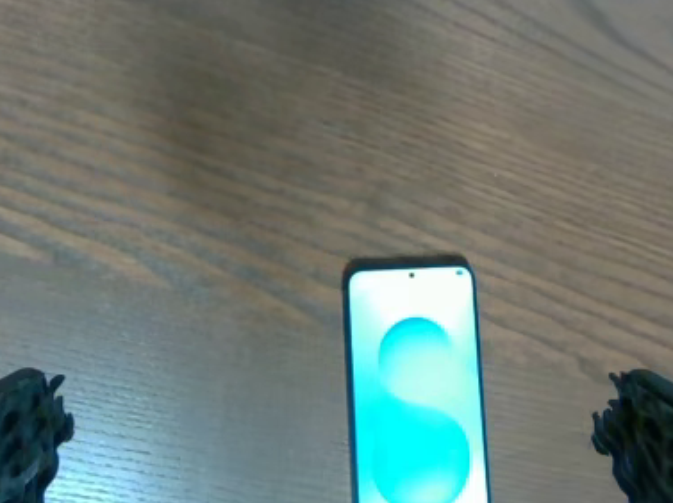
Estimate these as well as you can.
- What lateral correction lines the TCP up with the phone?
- right by 4.8 centimetres
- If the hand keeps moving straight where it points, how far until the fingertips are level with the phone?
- around 15.7 centimetres
